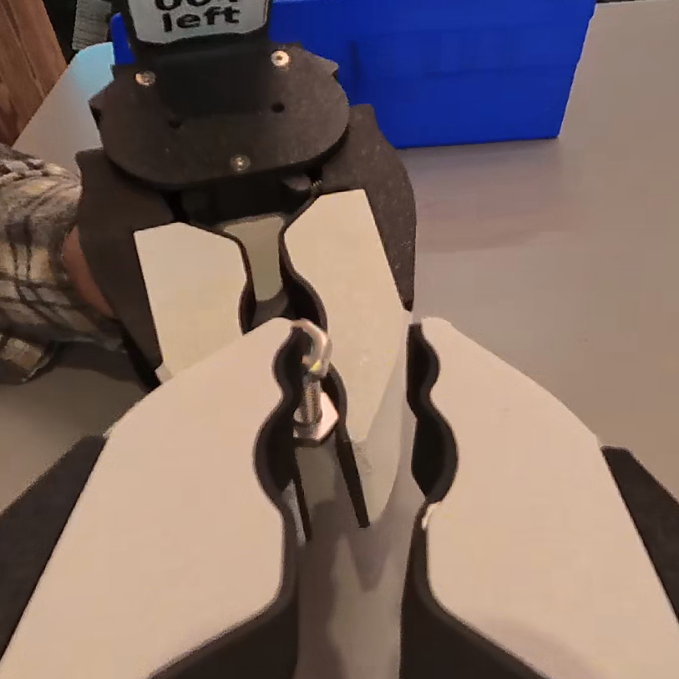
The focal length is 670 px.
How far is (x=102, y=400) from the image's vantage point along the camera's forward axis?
12.57 inches

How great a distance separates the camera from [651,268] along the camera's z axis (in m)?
0.353

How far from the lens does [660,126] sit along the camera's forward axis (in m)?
0.457

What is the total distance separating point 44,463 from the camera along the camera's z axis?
29.6 centimetres

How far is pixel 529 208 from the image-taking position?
1.322 ft
